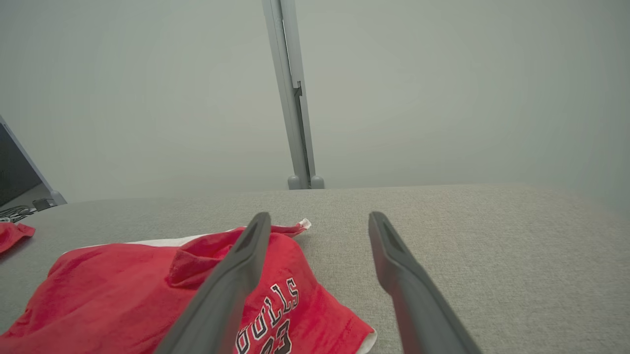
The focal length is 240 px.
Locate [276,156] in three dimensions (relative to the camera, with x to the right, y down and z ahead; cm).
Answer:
(-11.3, -12.1, 73.0)

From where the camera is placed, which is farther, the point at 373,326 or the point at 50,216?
the point at 50,216

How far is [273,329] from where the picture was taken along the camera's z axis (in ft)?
0.525

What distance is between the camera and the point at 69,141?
78.8 cm

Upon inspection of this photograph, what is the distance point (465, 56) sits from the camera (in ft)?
1.708

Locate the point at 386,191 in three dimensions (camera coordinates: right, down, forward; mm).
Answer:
(114, -8, 390)

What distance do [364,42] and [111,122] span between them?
2.524 ft

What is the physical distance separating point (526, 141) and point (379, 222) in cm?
72.6

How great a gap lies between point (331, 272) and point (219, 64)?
609mm

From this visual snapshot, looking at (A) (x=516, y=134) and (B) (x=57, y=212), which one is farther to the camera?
(A) (x=516, y=134)

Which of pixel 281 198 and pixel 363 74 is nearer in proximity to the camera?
pixel 281 198

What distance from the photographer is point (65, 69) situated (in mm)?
660

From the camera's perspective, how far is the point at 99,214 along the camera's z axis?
0.426m

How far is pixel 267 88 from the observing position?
0.629 metres

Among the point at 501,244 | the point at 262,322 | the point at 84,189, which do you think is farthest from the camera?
the point at 84,189

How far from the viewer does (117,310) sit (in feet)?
0.489

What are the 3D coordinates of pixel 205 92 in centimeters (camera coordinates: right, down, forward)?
(-29.4, -28.1, 65.3)

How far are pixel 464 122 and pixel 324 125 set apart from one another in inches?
13.75

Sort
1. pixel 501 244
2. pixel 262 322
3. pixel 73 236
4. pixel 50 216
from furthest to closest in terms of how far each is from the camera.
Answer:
1. pixel 50 216
2. pixel 73 236
3. pixel 501 244
4. pixel 262 322

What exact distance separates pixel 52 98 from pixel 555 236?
1218mm

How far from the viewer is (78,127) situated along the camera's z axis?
2.486ft

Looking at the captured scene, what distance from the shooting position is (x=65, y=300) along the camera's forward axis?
19.8 centimetres

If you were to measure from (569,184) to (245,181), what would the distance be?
0.929m
